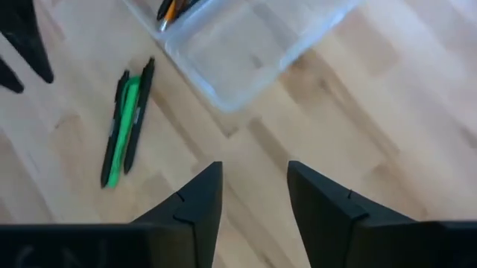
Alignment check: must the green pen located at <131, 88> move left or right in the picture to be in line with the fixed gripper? Right
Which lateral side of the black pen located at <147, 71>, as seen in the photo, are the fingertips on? Right
